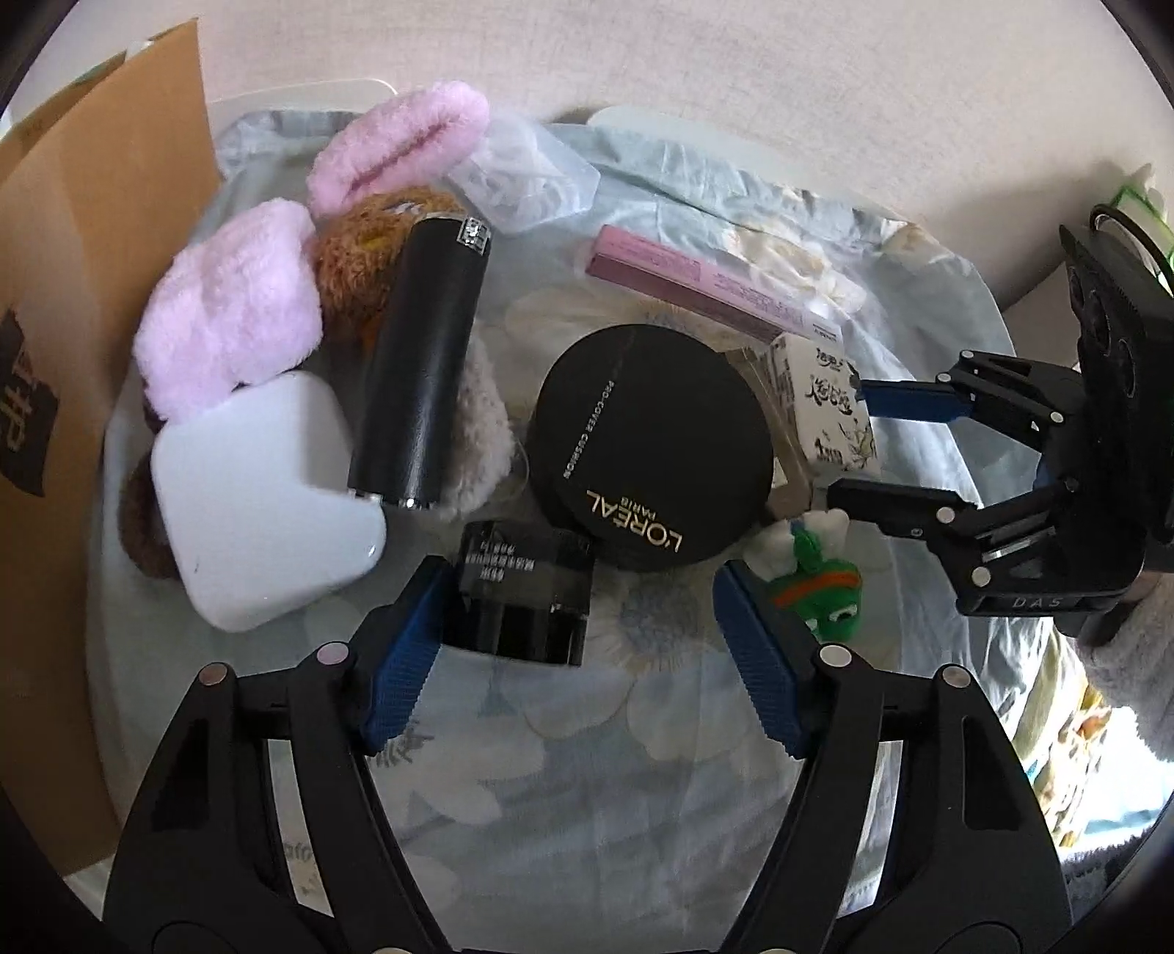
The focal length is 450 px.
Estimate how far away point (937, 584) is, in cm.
18.3
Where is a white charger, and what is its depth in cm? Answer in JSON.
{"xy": [257, 507], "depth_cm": 9.8}
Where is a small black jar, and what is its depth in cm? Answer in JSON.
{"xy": [525, 599], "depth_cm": 10.8}
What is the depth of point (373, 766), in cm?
10.7
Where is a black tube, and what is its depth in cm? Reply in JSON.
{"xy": [423, 368], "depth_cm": 10.6}
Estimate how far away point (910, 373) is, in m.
0.25
